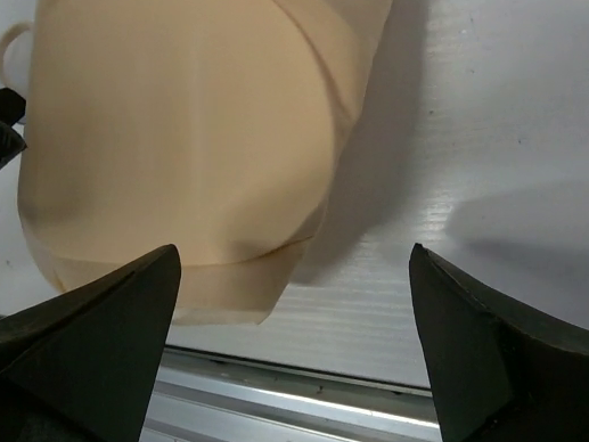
The vector from the surface at [49, 402] to the surface at [505, 237] has a length of 14 centimeters.
The vector from the surface at [286, 237] to the surface at [499, 278] has a length of 8 centimeters.
The vector from the surface at [391, 385] to the surface at [181, 247] has a length of 11 centimeters.
The camera sees the surface at [67, 199] at a depth of 19 centimeters.
The surface at [181, 247] sits 17 centimeters from the camera.
Of the surface at [391, 385] and the surface at [499, 278], the more distant from the viewpoint is the surface at [391, 385].
The nearer to the camera, of the surface at [286, 237] and the surface at [49, 402], is the surface at [49, 402].
